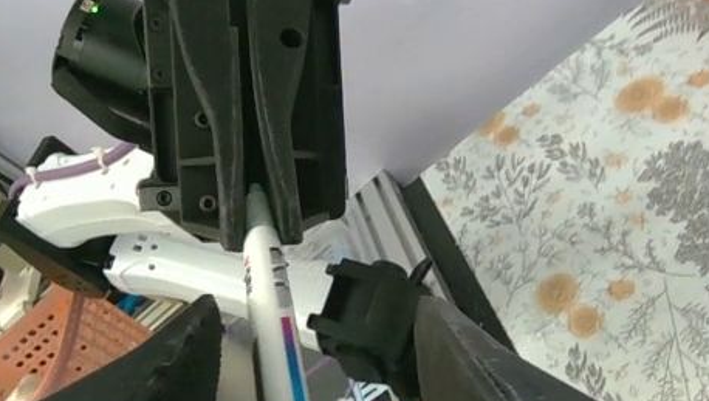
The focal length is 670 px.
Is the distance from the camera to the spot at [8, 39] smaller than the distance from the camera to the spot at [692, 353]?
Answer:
No
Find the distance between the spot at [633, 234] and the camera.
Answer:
About 57.5 centimetres.
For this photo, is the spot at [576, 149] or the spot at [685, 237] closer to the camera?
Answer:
Closer: the spot at [685, 237]
